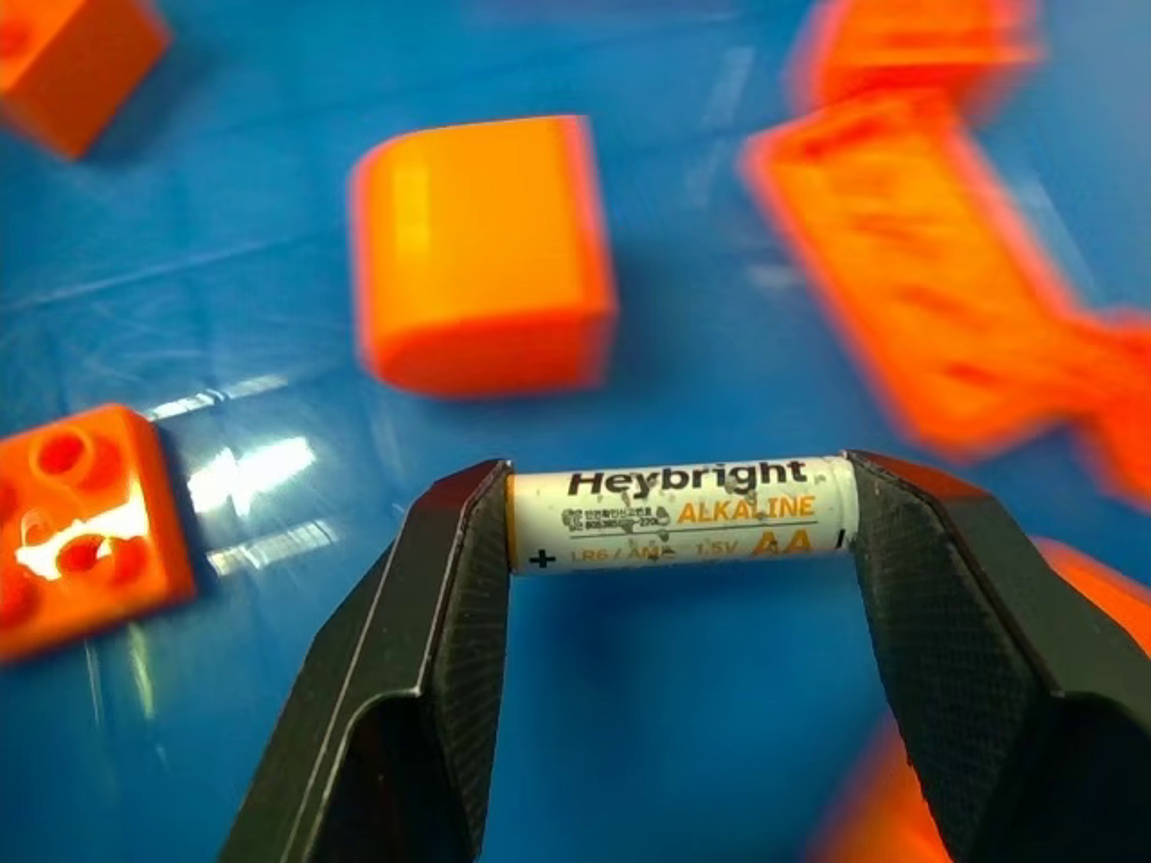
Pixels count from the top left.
1. Sweeping the white-labelled battery at (725, 511) away from the orange brick at (94, 556) means moving it which way in the image, right or left?
Right.
2. Dragging the orange brick at (94, 556) to the right in the image: away from the centre or toward the centre?
Toward the centre.
